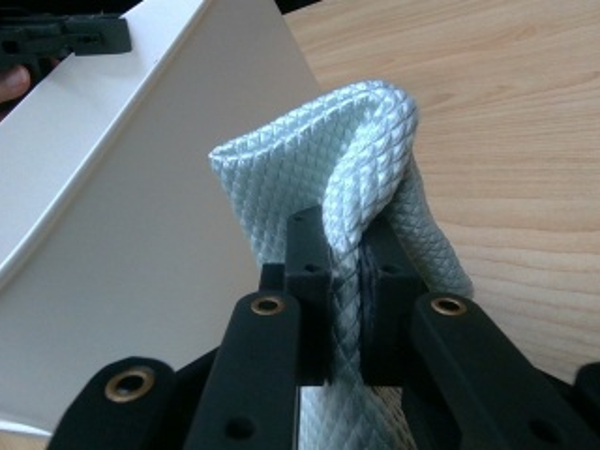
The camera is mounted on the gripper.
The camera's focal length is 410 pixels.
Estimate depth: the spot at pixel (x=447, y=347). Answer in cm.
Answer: I'd say 6.1 centimeters.
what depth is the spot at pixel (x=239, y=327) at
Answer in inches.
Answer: 2.6 inches.
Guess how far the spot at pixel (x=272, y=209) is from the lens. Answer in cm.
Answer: Depth: 10.1 centimeters.
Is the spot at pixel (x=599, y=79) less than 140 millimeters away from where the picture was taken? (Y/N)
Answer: N
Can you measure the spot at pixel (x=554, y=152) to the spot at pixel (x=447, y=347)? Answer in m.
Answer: approx 0.201 meters
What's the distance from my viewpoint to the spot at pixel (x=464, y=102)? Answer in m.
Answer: 0.278 meters.
